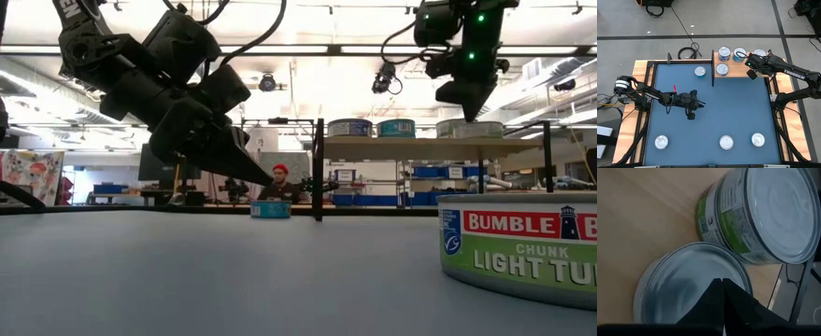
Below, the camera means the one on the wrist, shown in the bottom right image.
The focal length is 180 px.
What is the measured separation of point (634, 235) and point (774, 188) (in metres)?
0.101

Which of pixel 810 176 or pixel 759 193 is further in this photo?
pixel 810 176

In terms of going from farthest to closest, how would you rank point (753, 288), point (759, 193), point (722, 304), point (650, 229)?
point (753, 288) → point (650, 229) → point (759, 193) → point (722, 304)

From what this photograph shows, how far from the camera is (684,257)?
11.7cm

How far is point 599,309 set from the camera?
0.370 feet

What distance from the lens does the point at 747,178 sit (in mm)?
110

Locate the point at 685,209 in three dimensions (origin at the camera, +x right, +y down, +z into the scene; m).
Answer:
(-0.020, -0.036, 0.156)

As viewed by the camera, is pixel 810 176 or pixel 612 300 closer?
pixel 612 300

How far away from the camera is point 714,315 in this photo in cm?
6.3

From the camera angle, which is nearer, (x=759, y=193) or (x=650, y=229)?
(x=759, y=193)

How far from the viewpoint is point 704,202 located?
0.488 ft

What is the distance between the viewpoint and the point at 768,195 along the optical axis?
11.9 cm

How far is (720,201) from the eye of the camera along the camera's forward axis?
0.128 m

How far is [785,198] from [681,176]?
3.37 inches

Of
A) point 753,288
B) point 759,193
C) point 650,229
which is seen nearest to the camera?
point 759,193

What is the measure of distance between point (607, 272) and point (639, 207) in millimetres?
51

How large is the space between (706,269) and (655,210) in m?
0.061

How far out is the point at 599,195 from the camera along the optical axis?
0.119m

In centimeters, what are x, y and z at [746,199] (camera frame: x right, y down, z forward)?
(2.2, -3.1, 10.9)

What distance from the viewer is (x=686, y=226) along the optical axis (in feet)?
0.506

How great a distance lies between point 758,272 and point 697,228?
3.46 inches

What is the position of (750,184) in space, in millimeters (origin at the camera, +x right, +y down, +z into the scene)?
(25, -40, 110)

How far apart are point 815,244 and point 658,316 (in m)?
0.126
